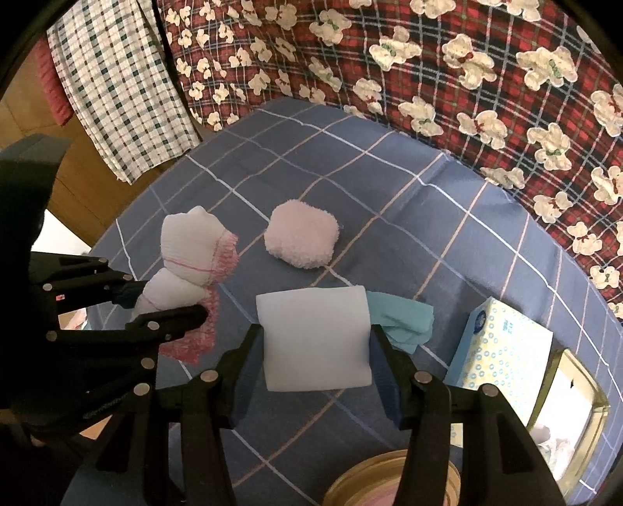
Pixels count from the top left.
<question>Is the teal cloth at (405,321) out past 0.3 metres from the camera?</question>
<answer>no</answer>
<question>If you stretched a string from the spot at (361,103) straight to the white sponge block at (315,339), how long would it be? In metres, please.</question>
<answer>approximately 0.406 metres</answer>
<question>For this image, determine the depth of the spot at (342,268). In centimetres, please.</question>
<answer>approximately 24.4 centimetres</answer>
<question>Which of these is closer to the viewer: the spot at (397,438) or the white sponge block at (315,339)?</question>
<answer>the white sponge block at (315,339)</answer>
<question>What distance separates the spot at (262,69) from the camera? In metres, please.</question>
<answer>approximately 0.423 metres</answer>
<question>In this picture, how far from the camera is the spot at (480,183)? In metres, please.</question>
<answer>approximately 0.281 metres</answer>
